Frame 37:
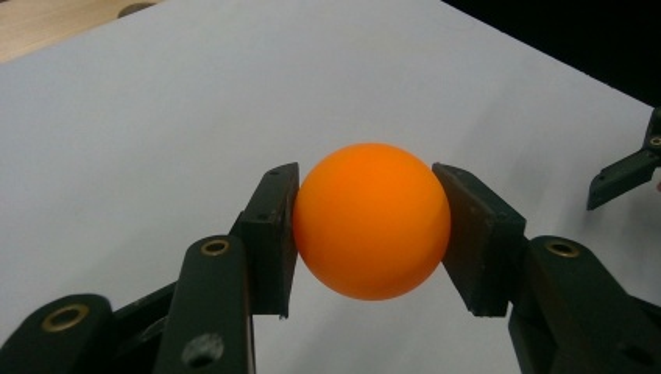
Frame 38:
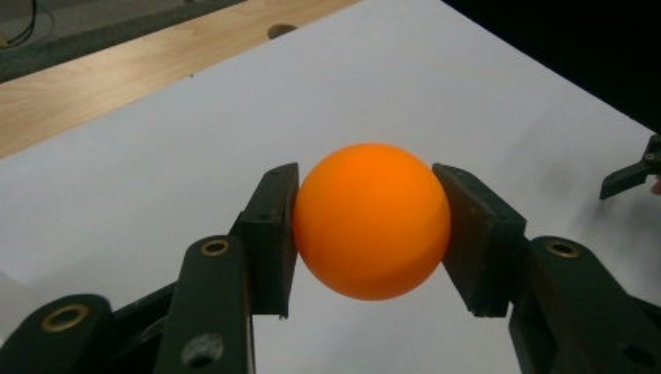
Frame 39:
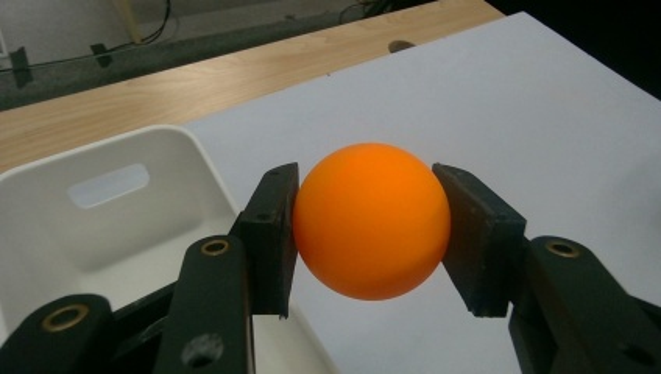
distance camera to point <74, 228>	19.7 cm.
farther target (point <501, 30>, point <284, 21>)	Point <284, 21>.
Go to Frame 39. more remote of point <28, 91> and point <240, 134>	Point <28, 91>.
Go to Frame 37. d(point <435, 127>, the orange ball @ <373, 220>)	21.1 cm.
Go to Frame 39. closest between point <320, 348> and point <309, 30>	Point <320, 348>.
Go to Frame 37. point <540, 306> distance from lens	6.4 cm.
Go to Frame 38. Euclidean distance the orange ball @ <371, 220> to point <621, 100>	66.9 cm.
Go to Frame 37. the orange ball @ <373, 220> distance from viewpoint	7.9 cm.
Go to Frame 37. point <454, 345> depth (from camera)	17.9 cm.
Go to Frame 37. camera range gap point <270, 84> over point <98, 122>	4.6 cm.
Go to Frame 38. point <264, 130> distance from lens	31.5 cm.
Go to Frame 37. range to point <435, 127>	26.9 cm.
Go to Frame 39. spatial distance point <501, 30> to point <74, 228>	57.2 cm.
